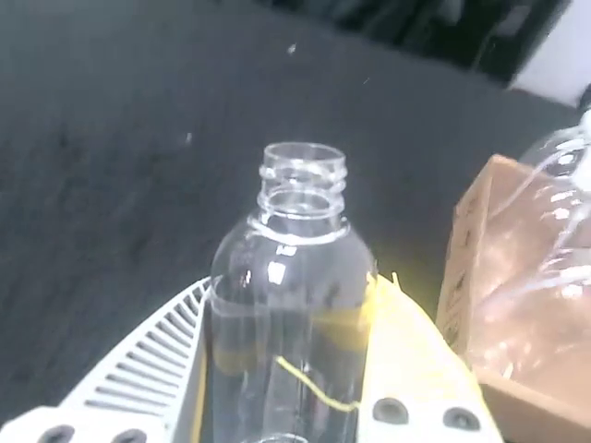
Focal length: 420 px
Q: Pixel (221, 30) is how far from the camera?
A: Maybe 41.9 cm.
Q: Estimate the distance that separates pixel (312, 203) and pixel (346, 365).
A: It's about 4.0 cm.
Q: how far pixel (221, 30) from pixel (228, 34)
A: The distance is about 0.9 cm.
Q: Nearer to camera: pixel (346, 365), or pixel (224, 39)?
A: The closer one is pixel (346, 365).
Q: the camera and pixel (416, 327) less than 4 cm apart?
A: nope
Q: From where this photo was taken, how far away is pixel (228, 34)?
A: Pixel (228, 34) sits about 41.7 cm away.
